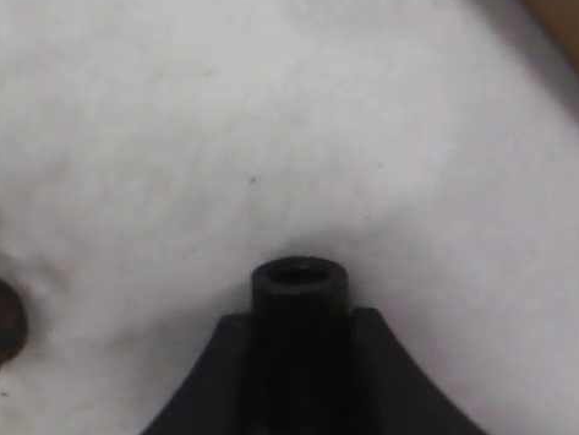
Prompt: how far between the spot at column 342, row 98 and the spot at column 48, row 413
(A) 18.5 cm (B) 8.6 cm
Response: (B) 8.6 cm

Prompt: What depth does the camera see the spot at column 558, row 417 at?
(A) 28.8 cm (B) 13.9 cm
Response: (B) 13.9 cm

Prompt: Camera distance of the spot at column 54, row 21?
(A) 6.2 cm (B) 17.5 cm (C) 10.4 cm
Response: (C) 10.4 cm

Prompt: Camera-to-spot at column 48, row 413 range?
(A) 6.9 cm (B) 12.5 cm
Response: (B) 12.5 cm

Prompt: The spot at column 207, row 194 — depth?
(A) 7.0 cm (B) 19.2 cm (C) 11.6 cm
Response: (C) 11.6 cm

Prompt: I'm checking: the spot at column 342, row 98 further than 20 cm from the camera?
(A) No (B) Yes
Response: (A) No

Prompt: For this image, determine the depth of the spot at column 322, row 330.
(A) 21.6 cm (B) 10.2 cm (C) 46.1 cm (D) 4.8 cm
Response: (B) 10.2 cm

